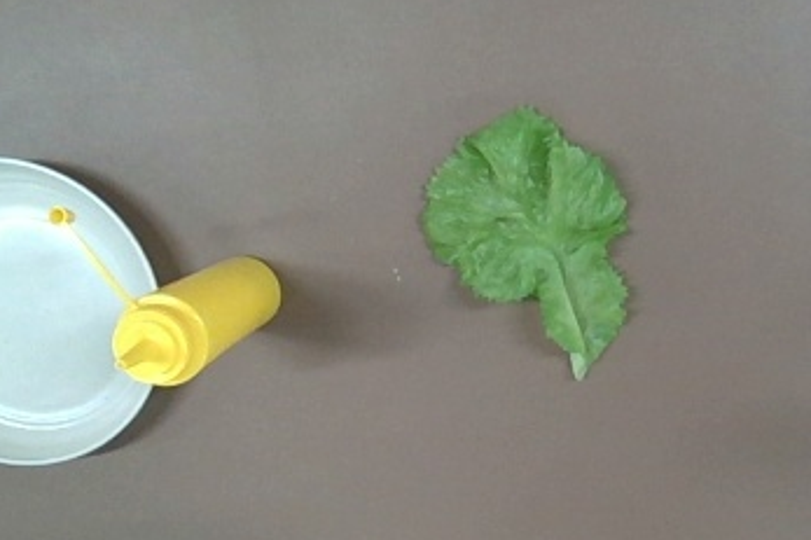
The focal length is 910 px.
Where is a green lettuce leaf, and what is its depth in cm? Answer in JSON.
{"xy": [524, 213], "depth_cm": 55.9}
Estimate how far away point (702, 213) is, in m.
0.57
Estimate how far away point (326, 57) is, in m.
0.56
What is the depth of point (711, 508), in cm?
61.4
